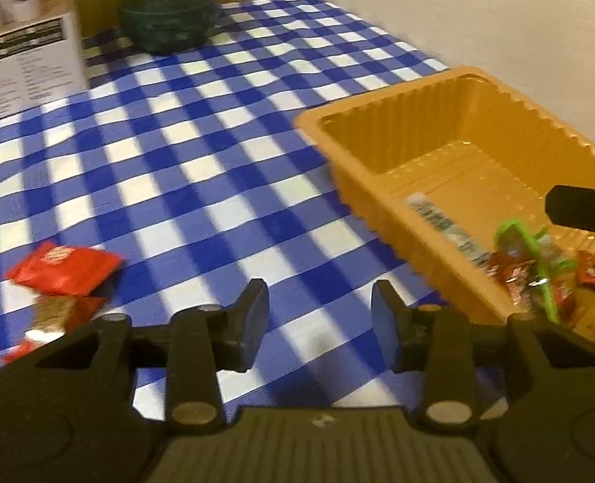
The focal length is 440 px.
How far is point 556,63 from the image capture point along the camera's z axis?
0.377 m

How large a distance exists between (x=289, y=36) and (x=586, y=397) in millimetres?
552

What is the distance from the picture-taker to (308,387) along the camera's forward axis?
0.233 metres

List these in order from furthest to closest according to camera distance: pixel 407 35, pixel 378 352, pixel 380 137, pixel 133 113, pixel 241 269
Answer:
1. pixel 407 35
2. pixel 133 113
3. pixel 380 137
4. pixel 241 269
5. pixel 378 352

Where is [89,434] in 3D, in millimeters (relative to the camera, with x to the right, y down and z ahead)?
(-31, 30, 56)

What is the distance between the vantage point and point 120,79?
0.423m

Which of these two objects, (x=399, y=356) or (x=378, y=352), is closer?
(x=399, y=356)

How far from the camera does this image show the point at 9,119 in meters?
0.373

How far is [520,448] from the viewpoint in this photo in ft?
0.169

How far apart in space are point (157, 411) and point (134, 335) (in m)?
0.144

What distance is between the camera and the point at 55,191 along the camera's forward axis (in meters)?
0.315

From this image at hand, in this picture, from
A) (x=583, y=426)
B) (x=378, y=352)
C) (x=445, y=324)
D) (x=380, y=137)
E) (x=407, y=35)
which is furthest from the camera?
(x=407, y=35)

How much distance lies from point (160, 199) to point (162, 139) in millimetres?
76

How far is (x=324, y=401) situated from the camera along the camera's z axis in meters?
0.228

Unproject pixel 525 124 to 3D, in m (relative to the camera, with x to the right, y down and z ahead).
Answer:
(0.204, -0.100, 0.340)

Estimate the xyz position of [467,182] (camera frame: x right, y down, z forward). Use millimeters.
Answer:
(147, -49, 355)

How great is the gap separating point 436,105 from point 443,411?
0.339 meters

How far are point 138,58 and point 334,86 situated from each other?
236mm

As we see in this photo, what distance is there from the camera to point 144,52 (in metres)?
0.471

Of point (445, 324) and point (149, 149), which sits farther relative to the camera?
point (149, 149)

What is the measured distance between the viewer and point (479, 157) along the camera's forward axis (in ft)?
1.240

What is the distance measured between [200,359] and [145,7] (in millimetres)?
460

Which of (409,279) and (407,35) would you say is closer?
(409,279)
